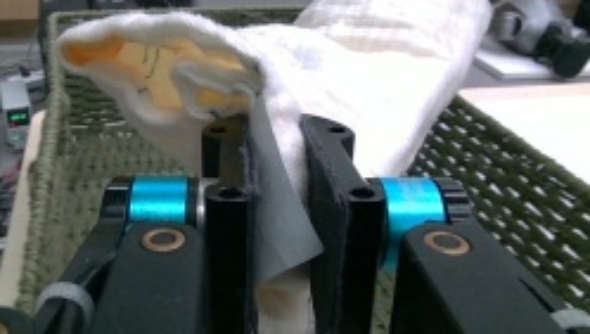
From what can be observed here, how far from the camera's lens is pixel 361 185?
0.08 m

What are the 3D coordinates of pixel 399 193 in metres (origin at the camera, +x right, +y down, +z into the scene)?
(0.016, 0.004, 0.085)

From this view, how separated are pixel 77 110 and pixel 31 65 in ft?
6.25

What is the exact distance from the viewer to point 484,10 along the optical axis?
0.911 feet

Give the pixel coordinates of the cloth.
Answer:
[385,50]

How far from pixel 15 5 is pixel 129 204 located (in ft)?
8.51

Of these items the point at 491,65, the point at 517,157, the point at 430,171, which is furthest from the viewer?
the point at 491,65

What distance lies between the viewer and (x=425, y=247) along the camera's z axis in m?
0.07

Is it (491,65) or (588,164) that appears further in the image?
(491,65)

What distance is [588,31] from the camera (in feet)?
9.74

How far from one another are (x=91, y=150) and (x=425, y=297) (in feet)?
1.40

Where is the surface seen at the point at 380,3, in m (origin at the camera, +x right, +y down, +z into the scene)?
(0.038, -0.075, 0.238)

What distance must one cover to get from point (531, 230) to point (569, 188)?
0.03m

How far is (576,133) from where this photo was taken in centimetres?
60.0

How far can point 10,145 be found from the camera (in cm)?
154.5

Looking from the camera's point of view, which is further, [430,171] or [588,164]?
[588,164]

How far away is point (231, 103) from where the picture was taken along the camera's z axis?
129 millimetres

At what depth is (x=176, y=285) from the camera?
0.06m
